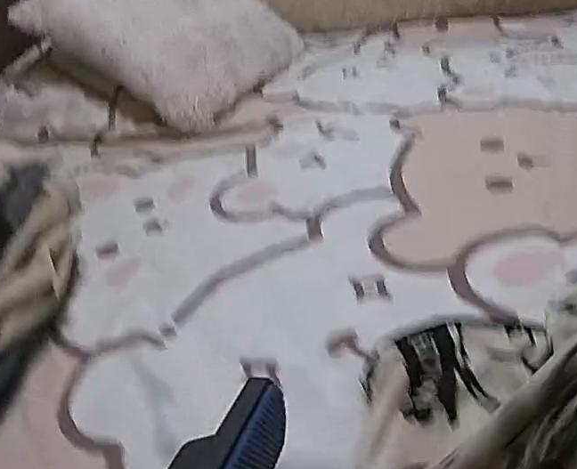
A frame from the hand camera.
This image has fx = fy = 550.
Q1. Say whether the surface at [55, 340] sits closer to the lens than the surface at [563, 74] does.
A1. Yes.

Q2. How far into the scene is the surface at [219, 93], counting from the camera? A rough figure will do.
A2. About 741 millimetres.

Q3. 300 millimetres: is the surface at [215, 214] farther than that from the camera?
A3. Yes.

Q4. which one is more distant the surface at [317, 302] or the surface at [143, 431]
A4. The surface at [317, 302].

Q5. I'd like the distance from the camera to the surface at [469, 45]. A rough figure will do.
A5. About 843 millimetres.

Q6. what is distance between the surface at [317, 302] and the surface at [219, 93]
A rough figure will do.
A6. About 453 millimetres.

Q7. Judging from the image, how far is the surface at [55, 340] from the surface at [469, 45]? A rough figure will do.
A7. About 767 millimetres.

